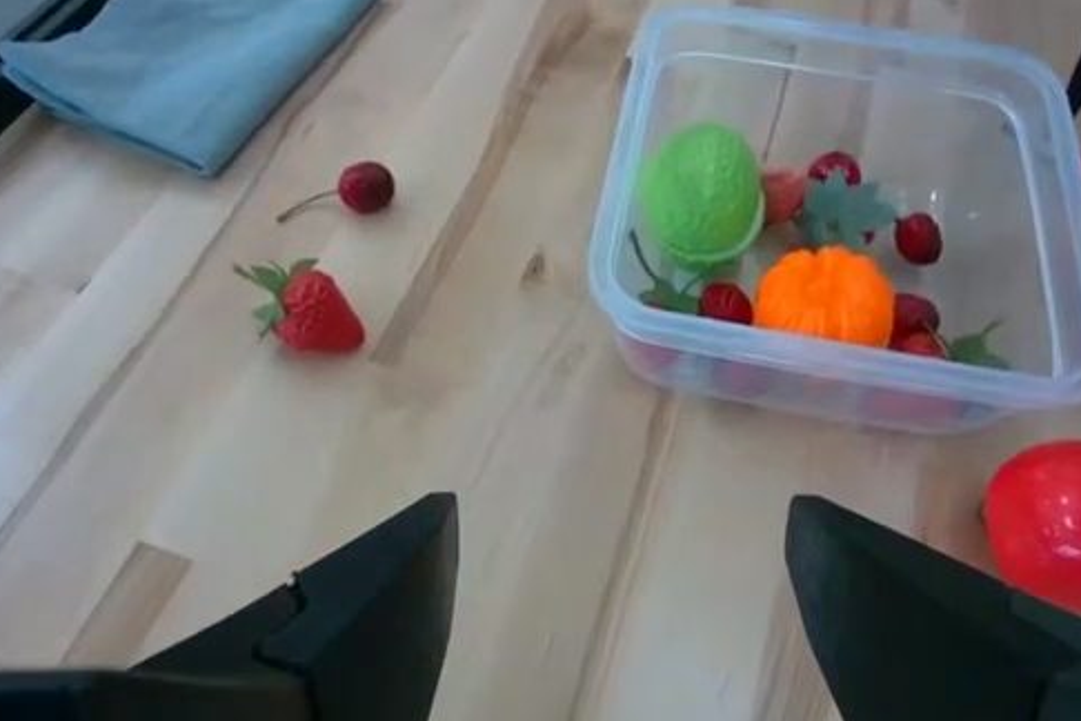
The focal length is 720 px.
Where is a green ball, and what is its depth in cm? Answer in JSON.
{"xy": [699, 192], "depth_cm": 28.2}
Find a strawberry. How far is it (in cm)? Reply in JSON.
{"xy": [305, 310], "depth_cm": 27.7}
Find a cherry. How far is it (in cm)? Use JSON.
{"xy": [361, 190], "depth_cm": 32.3}
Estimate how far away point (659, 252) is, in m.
0.298
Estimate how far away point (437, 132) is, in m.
0.361
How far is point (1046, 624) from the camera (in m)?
0.067
